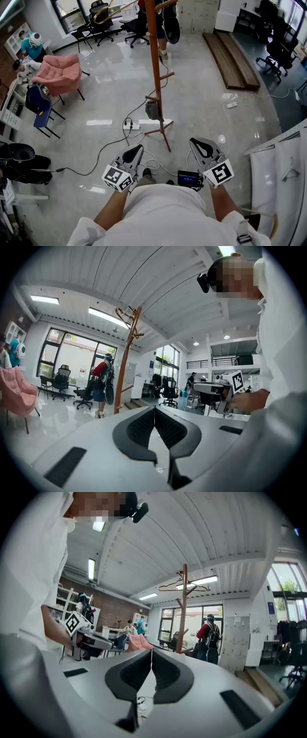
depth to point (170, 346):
6.50 meters
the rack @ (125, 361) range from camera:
0.45 meters
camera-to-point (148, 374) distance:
4.39 meters
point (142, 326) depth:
2.35 meters
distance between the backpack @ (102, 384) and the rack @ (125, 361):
1.46 meters
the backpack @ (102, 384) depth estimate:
1.45 meters
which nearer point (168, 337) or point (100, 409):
Point (100, 409)
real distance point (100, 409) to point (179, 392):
5.86 meters
